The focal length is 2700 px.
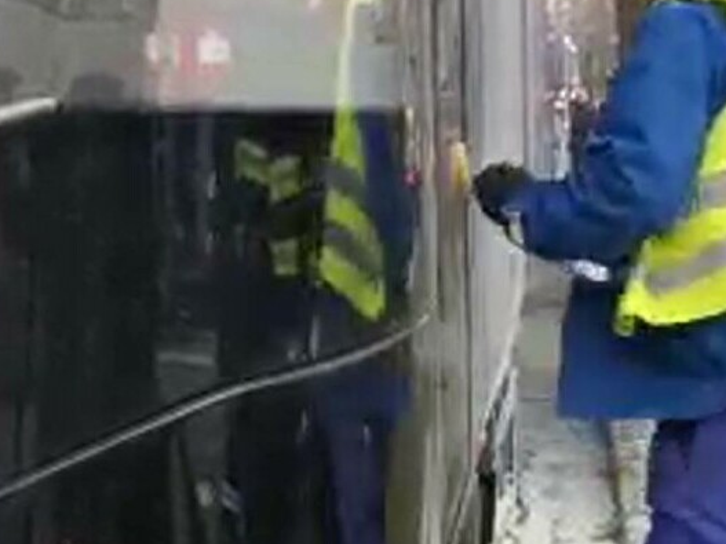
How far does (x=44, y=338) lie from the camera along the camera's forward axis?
2683 millimetres

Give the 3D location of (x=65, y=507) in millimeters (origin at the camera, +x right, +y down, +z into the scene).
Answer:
(-294, 234, 2700)

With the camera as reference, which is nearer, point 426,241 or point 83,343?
point 83,343

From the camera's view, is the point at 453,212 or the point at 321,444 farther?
the point at 453,212

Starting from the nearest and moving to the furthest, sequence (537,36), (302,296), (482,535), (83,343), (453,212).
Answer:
(83,343)
(302,296)
(453,212)
(482,535)
(537,36)

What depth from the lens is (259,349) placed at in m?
3.16

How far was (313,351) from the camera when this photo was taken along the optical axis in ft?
11.1

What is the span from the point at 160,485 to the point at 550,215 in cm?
197

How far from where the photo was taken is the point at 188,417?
295cm

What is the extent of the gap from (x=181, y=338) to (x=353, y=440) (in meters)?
0.67

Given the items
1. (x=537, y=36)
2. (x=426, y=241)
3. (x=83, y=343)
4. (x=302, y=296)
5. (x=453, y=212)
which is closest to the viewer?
(x=83, y=343)

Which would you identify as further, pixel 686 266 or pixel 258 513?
pixel 686 266

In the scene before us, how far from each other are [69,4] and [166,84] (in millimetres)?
200

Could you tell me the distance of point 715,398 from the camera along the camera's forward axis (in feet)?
15.6

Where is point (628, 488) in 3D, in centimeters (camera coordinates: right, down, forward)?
(115, 94, 1166)

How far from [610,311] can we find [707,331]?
293 millimetres

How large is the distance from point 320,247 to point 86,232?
703 mm

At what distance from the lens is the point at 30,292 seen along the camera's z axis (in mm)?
2663

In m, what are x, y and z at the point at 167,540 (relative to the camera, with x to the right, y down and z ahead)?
(-0.21, 0.29, 2.89)

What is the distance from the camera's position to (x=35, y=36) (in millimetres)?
2727

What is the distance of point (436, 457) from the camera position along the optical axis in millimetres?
4699

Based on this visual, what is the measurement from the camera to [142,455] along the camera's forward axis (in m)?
2.84

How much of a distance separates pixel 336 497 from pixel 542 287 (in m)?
15.7
